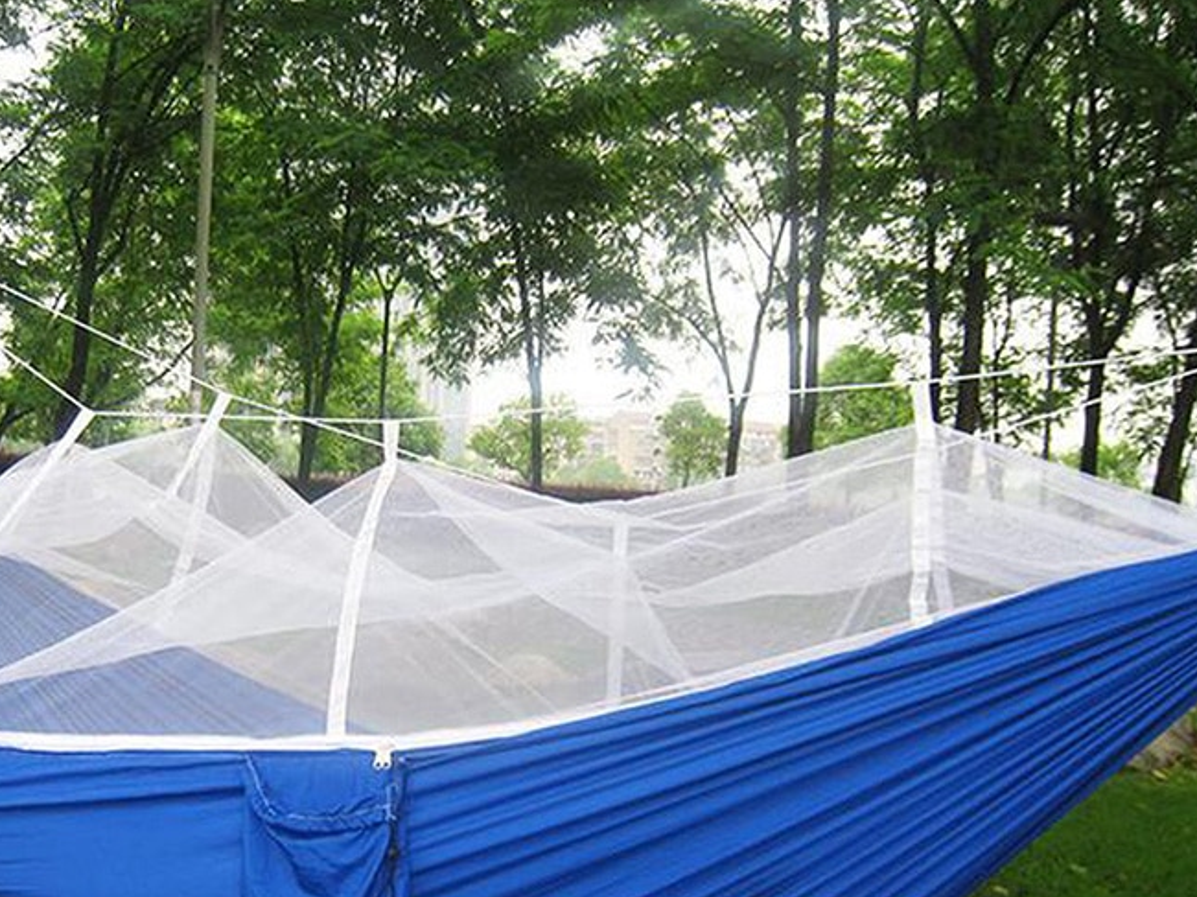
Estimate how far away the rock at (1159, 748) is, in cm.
611.9
